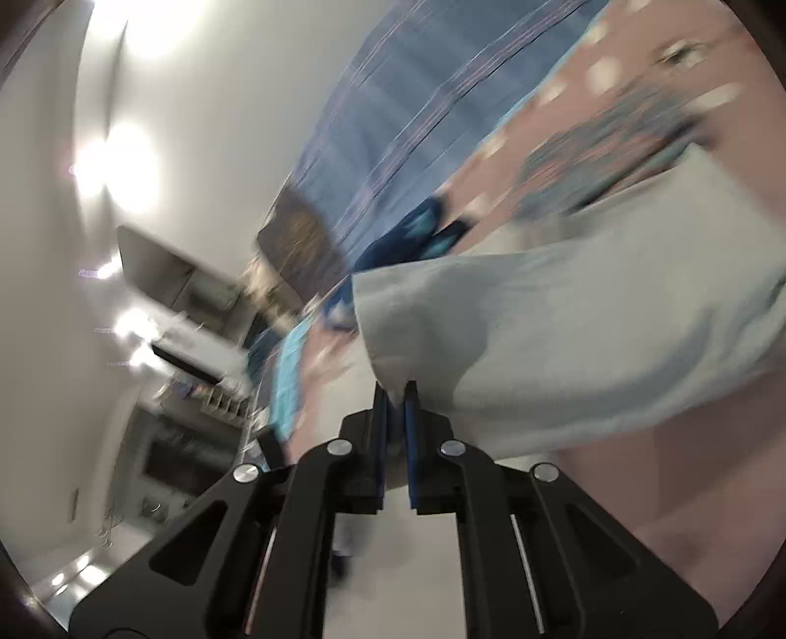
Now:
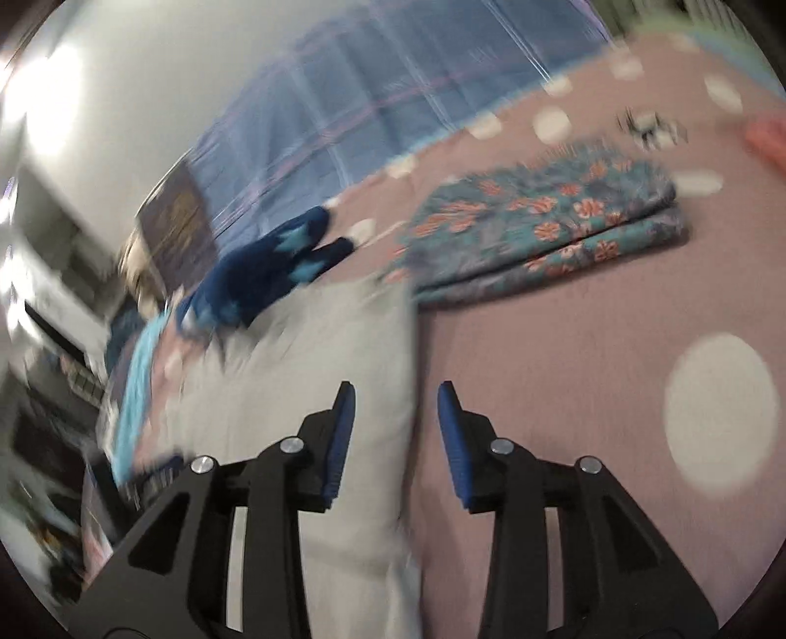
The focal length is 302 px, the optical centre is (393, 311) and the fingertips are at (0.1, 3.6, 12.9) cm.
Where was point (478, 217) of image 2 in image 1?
[565, 169]
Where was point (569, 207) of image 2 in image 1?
[626, 144]
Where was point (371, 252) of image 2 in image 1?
[493, 218]
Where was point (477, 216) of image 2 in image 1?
[564, 168]
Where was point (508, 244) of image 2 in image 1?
[587, 184]
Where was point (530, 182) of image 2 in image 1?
[596, 131]
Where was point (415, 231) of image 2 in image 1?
[523, 191]
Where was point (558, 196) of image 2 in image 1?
[618, 137]
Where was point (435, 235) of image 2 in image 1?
[538, 190]
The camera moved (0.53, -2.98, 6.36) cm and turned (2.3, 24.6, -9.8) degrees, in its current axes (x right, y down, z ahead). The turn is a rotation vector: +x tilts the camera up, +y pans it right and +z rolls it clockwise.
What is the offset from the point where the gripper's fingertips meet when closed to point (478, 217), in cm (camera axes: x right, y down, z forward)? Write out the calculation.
Match in image 1: (565, 169)
Lens distortion: too large to triangulate
Estimated depth ~ 20.3 cm
Right of the camera ~ 6.0 cm
Down from the camera ~ -6.7 cm
From the fingertips = (right, down, depth) - fingertips = (6.0, -6.7, 20.3) - (0.1, 3.6, 12.9) = (5.9, -10.3, 7.4) cm
Would the fingertips close on that exact spot? no
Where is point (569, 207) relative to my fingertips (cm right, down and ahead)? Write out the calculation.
Match in image 1: (626, 144)
Lens distortion: too large to triangulate
Estimated depth ~ 15.4 cm
Right of the camera ~ 10.7 cm
Down from the camera ~ -6.3 cm
From the fingertips = (right, down, depth) - fingertips = (10.7, -6.3, 15.4) - (0.1, 3.6, 12.9) = (10.6, -9.9, 2.5) cm
Would the fingertips close on that exact spot? no
